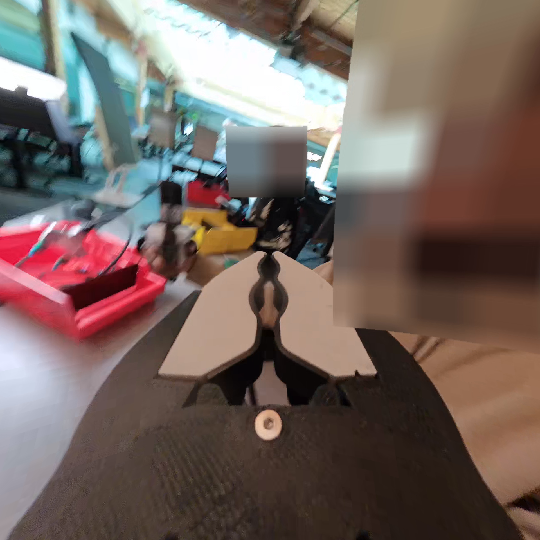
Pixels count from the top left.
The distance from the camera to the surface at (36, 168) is 3.064 meters.
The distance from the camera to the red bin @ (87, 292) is 0.461 meters.
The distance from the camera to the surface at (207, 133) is 2.317 meters.
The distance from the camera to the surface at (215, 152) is 2.451 meters.
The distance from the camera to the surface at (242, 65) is 4.927 meters.
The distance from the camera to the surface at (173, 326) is 0.078 meters.
